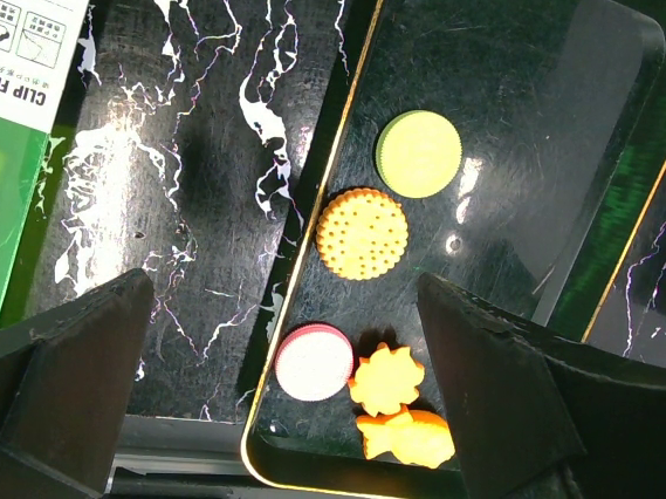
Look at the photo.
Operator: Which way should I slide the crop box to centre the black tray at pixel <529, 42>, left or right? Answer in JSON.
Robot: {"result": "right"}
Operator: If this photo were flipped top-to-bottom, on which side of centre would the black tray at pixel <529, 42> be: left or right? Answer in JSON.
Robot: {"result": "right"}
